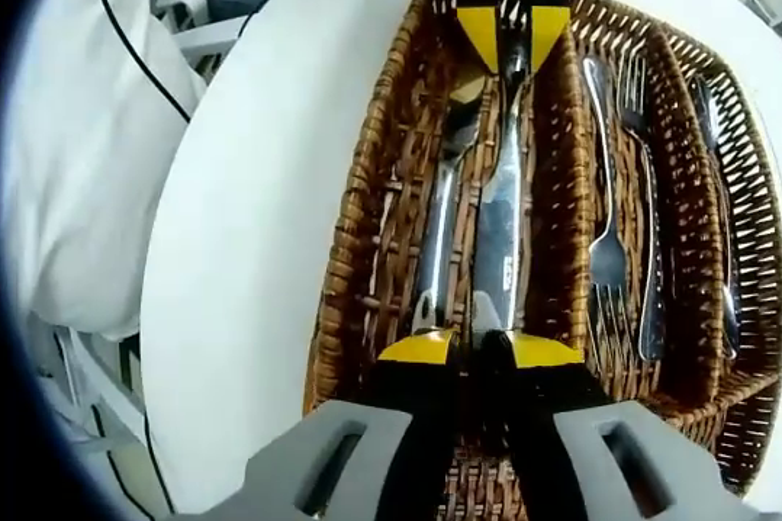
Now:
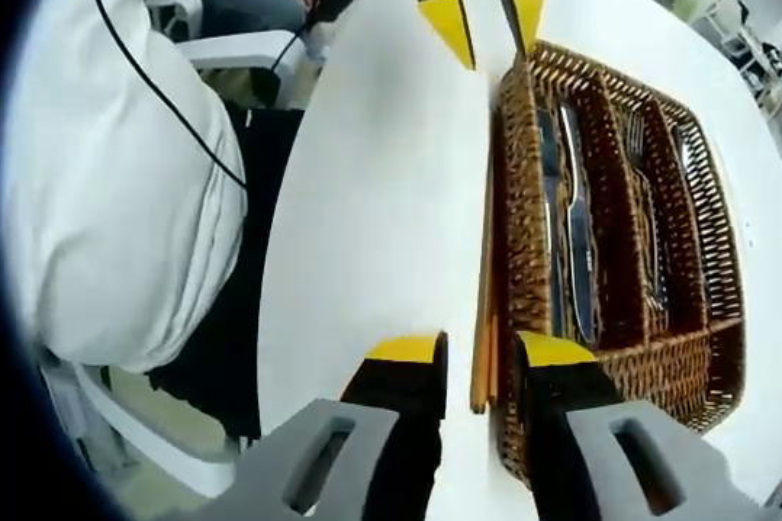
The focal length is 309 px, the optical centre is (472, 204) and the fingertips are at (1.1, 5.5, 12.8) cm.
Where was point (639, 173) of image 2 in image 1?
[634, 137]
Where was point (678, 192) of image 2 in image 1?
[694, 164]
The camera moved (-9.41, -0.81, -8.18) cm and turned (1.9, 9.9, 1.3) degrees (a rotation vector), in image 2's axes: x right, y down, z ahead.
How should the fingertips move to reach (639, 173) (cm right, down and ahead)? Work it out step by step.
Same point in image 1: (634, 137)
Lens distortion: too large to triangulate
Estimated depth ≈ 27.5 cm
Right of the camera ≈ 16.6 cm
Down from the camera ≈ -3.1 cm
From the fingertips = (right, down, depth) - fingertips = (16.6, -3.1, 27.5) - (1.1, 5.5, 12.8) = (15.5, -8.6, 14.7) cm
Between the fingers? no
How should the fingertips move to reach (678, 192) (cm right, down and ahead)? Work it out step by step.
Same point in image 1: (694, 164)
Lens distortion: too large to triangulate
Estimated depth ≈ 24.3 cm
Right of the camera ≈ 19.3 cm
Down from the camera ≈ -1.2 cm
From the fingertips = (right, down, depth) - fingertips = (19.3, -1.2, 24.3) - (1.1, 5.5, 12.8) = (18.2, -6.7, 11.5) cm
Between the fingers? no
